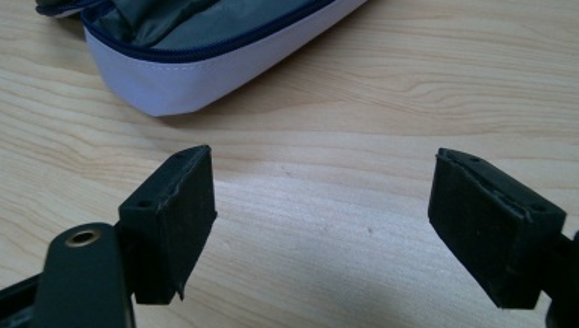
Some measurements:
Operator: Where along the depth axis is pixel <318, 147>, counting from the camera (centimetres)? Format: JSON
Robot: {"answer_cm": 16.9}
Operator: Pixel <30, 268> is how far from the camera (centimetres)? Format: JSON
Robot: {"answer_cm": 14.5}
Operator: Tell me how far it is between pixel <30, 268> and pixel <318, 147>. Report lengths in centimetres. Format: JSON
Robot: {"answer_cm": 14.1}
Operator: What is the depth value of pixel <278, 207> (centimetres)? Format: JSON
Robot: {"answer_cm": 15.2}
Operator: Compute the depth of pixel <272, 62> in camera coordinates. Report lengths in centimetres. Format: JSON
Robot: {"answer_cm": 16.9}
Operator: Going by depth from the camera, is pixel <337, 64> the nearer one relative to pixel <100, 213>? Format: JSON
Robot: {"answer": false}
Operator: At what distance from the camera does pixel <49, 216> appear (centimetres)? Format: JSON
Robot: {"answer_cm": 15.9}
